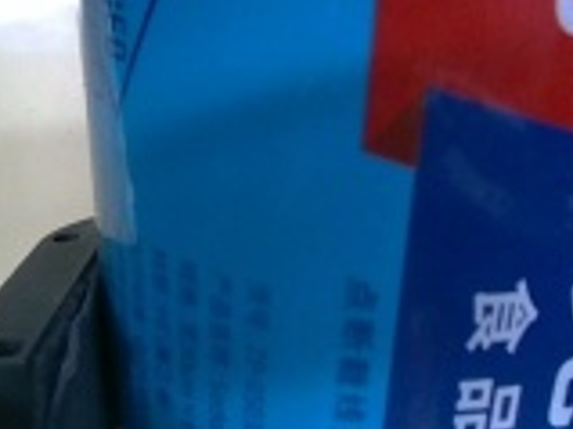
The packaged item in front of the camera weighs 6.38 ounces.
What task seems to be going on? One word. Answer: Grasping
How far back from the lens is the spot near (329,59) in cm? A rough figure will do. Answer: Maybe 6cm.
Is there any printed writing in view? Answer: Yes, there is.
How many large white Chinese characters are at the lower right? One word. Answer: Two
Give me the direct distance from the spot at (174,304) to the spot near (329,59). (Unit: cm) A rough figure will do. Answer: Best guess: 3cm.
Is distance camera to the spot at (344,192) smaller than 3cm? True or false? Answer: False.
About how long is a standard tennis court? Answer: About 24 metres
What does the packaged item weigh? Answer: The packaged item weighs 6.38 ounces.
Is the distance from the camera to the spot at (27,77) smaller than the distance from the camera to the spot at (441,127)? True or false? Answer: False.
